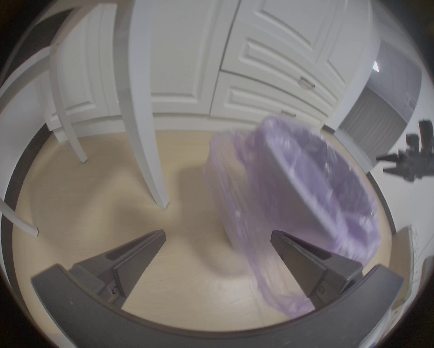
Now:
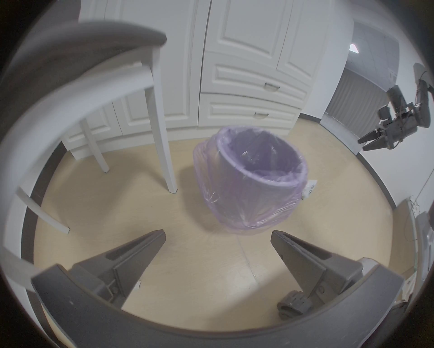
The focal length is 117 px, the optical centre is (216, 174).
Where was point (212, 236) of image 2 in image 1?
[216, 281]
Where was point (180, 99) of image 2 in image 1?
[191, 74]
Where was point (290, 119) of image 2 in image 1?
[315, 125]
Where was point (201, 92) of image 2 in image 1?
[222, 70]
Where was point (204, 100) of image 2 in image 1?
[223, 82]
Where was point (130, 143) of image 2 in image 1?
[119, 127]
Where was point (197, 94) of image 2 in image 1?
[215, 72]
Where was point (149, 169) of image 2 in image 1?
[135, 166]
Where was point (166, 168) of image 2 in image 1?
[151, 175]
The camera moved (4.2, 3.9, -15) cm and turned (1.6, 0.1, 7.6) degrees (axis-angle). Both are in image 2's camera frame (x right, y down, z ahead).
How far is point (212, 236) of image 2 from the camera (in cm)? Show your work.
Same point in image 1: (216, 281)
Lens distortion: too large to triangulate
Depth ≈ 34.0 cm
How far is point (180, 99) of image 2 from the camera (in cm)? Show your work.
Same point in image 1: (191, 74)
Lens distortion: too large to triangulate
Depth ≈ 46.8 cm
